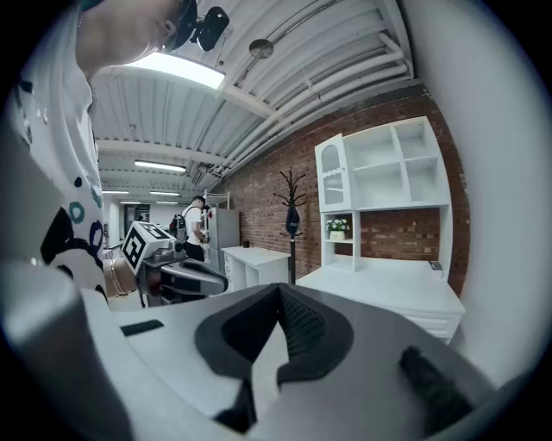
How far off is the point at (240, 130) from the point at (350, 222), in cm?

It's about 244.2 centimeters.

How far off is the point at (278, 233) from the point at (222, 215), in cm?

It's about 131.1 centimeters.

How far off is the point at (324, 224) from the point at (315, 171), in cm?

It's about 76.0 centimeters.

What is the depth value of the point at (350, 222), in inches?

The point at (350, 222) sits about 47.3 inches away.

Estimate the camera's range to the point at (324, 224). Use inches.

It's about 44.2 inches away.

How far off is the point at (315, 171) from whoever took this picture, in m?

It's about 1.531 meters away.

